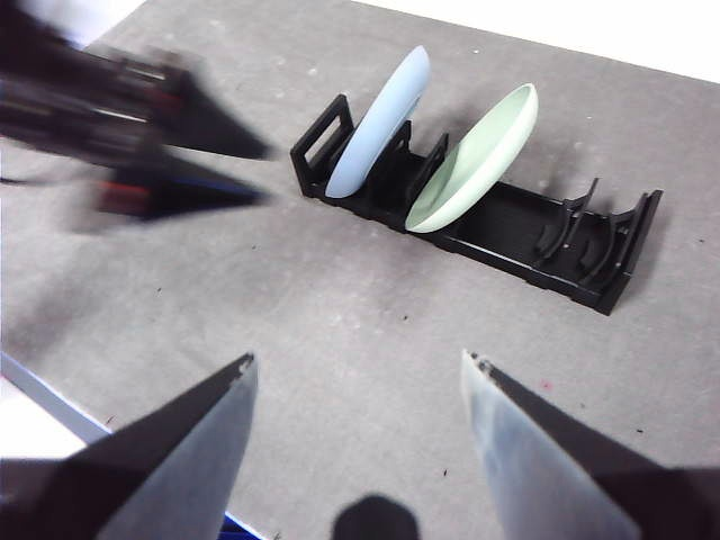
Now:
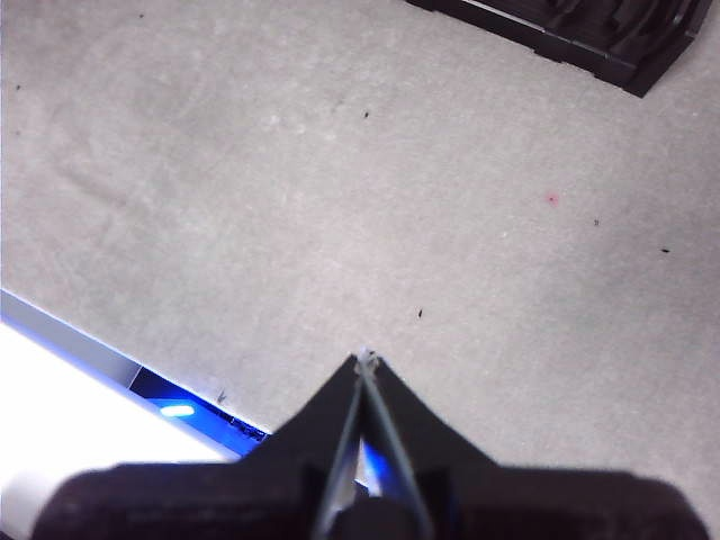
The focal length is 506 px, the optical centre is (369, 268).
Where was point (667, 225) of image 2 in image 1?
[639, 411]
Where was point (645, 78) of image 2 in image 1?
[606, 302]
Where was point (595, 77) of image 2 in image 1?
[572, 300]
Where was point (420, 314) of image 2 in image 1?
[445, 473]
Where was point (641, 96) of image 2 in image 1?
[607, 314]
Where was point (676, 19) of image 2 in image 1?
[617, 265]
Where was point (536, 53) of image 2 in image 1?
[527, 282]
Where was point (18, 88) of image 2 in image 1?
[159, 290]
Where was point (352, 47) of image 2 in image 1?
[397, 273]
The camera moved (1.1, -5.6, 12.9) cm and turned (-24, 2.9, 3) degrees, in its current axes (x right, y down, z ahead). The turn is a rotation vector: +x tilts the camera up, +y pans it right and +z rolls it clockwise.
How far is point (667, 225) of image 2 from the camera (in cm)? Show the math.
Match in image 1: (639, 411)
Lens distortion: small
With the camera's turn undone = (639, 411) rotated by (24, -2.9, -3) degrees = (603, 181)
Parallax in x = 603 − 667 = -64 px
Pixels from centre = 603 − 369 = 234 px
Depth = (focal length × move right − pixels from centre × move ahead) ÷ parallax = (506 × 1.1 − 234 × 12.9) ÷ (-64) = (556.6 − 3018.6) ÷ (-64) = -2462 ÷ (-64) = 38.5 cm
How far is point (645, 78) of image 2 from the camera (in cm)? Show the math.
Match in image 1: (606, 302)
Lens distortion: small
With the camera's turn undone = (606, 302) rotated by (24, -2.9, -3) degrees = (586, 71)
Parallax in x = 586 − 645 = -59 px
Pixels from centre = 586 − 369 = 217 px
Depth = (focal length × move right − pixels from centre × move ahead) ÷ parallax = (506 × 1.1 − 217 × 12.9) ÷ (-59) = (556.6 − 2799.3) ÷ (-59) = -2242.7 ÷ (-59) = 38.0 cm
